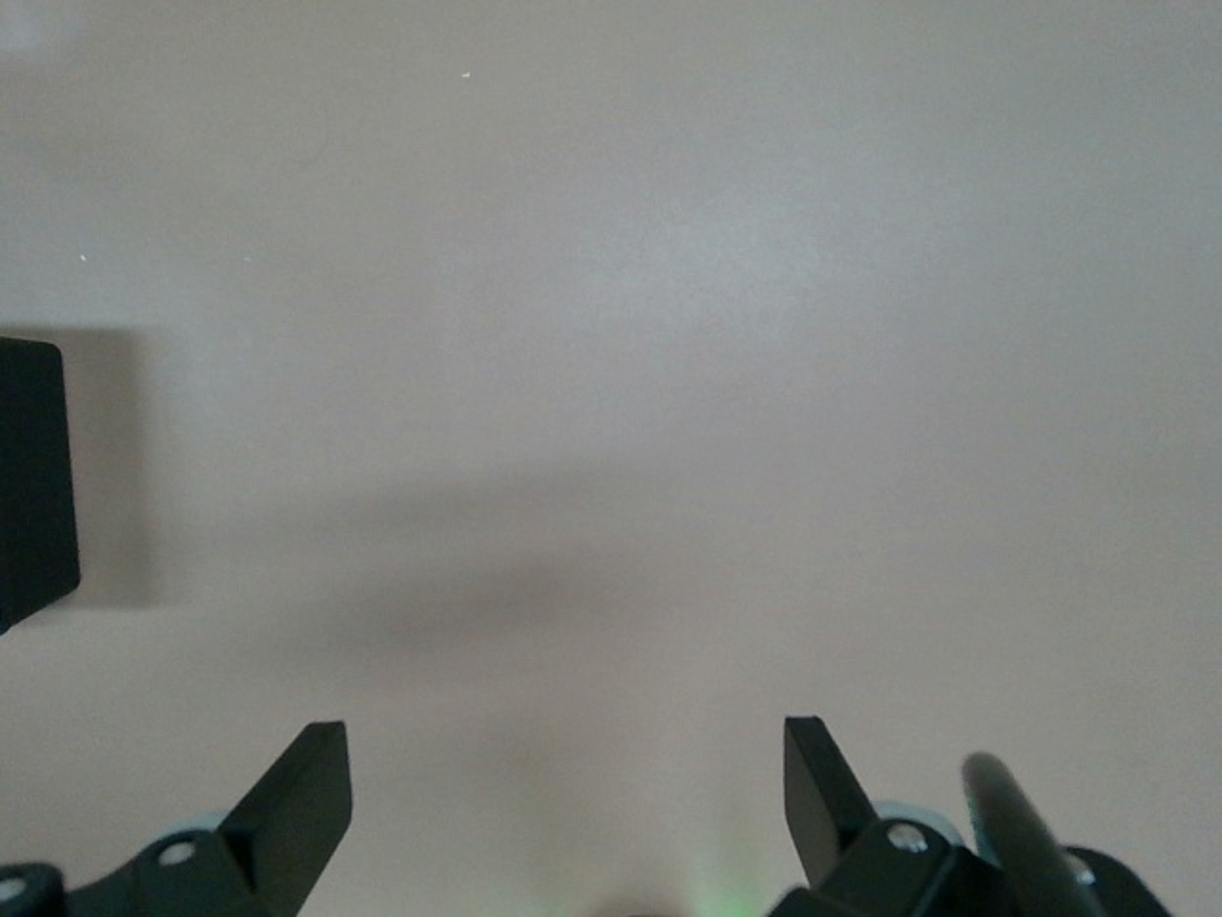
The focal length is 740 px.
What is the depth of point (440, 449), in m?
0.66
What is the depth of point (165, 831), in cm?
70.9
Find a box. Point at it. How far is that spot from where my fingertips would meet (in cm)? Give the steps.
Where the fingertips would meet: pixel (567, 730), depth ≈ 16.4 cm
Box: pixel (29, 480), depth ≈ 59.0 cm
Ahead = object depth - fingertip depth = 59.0 - 16.4 = 42.6 cm
Right of the fingertips ≈ -46.2 cm
Down from the fingertips ≈ -4.4 cm
Distance = sqrt(ahead^2 + right^2 + down^2) = sqrt(42.6^2 + (-46.2)^2 + (-4.4)^2) = 63.0 cm
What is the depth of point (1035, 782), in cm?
70.0
